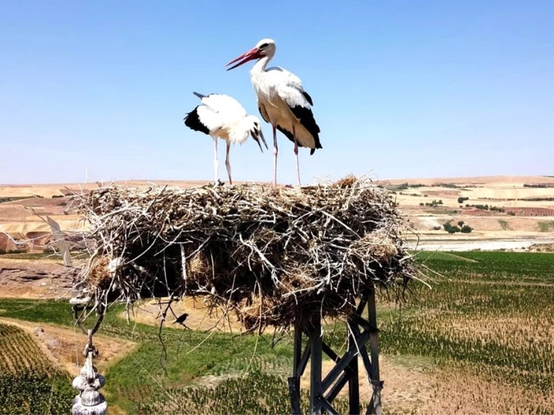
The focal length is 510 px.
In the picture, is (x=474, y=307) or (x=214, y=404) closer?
(x=214, y=404)

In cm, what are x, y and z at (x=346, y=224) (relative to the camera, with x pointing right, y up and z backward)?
(70, -17, -502)

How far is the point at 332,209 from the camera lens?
4890 millimetres

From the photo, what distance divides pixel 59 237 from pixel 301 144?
4039 mm

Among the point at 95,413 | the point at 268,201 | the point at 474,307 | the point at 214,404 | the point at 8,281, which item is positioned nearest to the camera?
the point at 95,413

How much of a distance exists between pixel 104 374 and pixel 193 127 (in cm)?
1175

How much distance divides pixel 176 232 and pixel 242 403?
33.6 ft

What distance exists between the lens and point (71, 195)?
478 cm

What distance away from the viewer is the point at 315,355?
527 centimetres

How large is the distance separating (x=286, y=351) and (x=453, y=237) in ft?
186

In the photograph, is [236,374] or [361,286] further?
[236,374]

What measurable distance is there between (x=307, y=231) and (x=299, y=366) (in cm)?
194

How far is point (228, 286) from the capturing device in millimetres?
4833

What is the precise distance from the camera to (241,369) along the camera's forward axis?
16.1m

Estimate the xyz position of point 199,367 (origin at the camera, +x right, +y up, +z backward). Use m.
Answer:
(-2.48, -5.14, -16.28)

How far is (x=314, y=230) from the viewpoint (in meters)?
4.81

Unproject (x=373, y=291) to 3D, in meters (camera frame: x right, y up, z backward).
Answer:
(1.02, -0.88, -5.30)

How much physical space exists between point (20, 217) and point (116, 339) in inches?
1960

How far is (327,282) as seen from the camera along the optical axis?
4486 mm

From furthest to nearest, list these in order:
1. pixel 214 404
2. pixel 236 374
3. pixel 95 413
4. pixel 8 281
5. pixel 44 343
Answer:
pixel 8 281
pixel 44 343
pixel 236 374
pixel 214 404
pixel 95 413

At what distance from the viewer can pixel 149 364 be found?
16870 millimetres

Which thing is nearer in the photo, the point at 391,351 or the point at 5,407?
the point at 5,407

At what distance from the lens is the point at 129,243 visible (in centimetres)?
439
